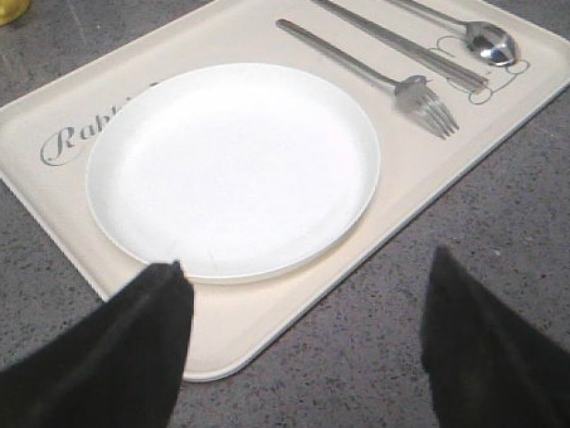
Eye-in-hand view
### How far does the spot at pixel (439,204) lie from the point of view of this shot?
That's 384 millimeters.

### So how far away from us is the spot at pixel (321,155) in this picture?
It's roughly 408 millimeters from the lens.

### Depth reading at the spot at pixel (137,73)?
Its depth is about 477 millimeters.

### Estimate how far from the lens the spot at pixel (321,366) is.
Approximately 323 millimeters.

